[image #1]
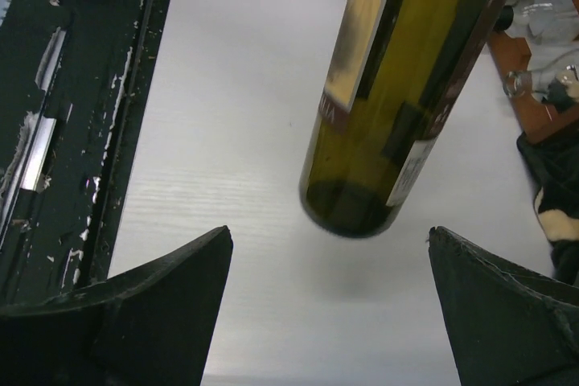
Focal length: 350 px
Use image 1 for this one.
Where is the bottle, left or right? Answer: right
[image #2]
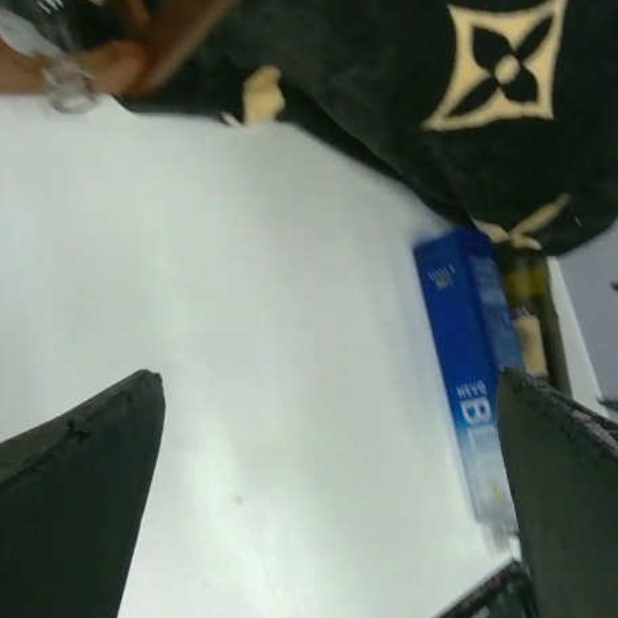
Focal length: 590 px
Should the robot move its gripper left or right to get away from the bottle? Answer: right
